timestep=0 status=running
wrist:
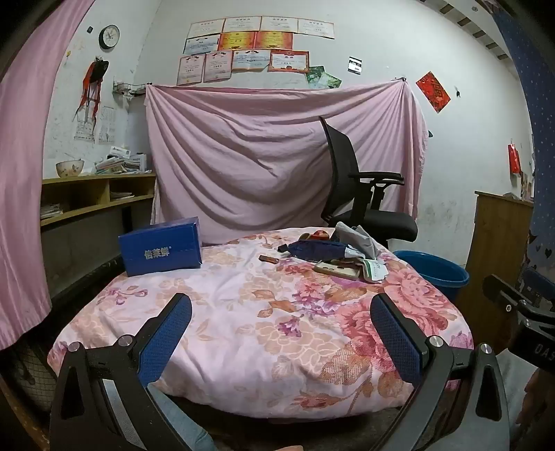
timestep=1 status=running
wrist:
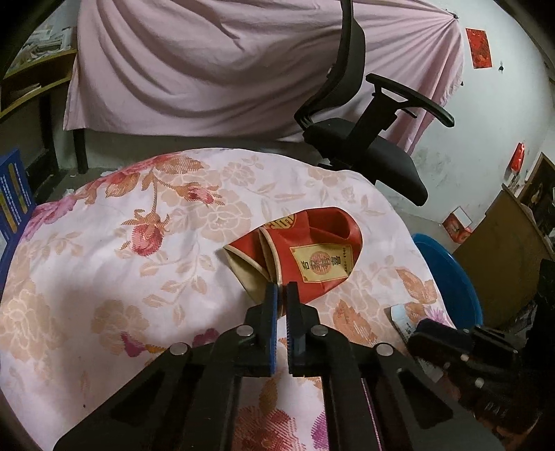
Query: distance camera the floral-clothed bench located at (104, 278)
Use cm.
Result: 9.8 centimeters
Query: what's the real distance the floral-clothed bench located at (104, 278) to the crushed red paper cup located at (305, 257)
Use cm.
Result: 13.5 centimeters
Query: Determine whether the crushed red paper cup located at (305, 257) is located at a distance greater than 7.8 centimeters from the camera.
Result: yes
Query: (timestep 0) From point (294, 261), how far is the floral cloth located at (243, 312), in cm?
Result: 16.8 centimeters
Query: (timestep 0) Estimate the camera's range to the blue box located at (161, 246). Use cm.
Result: 31.6 centimeters
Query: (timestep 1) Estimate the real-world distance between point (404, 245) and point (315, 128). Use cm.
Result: 46.8 centimeters
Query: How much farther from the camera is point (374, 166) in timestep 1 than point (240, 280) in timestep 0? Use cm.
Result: 16.3 centimeters
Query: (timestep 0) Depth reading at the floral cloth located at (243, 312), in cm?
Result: 24.5 centimeters
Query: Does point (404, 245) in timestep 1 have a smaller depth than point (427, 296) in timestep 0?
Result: yes
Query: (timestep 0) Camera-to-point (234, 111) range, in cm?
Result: 114.6 centimeters
